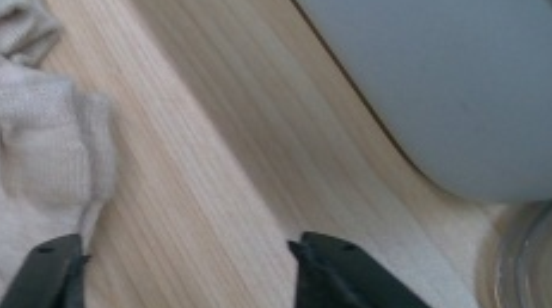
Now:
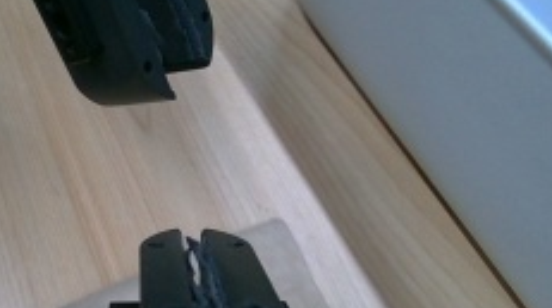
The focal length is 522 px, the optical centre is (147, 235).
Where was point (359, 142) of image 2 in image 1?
out of view
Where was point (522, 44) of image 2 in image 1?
out of view
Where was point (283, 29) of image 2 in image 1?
out of view
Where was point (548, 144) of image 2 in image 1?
out of view
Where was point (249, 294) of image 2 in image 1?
on the gripper
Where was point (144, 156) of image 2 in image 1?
out of view
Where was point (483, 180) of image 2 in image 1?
out of view
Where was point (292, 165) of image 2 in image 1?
out of view
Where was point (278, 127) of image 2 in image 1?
out of view
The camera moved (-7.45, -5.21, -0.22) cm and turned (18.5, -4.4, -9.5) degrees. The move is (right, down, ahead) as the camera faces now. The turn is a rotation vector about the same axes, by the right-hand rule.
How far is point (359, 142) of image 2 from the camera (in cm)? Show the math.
In image 1: out of view, so can't triangulate
Estimated depth: about 22.0 cm
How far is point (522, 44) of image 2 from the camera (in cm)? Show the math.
In image 1: out of view, so can't triangulate
Estimated depth: about 14.3 cm
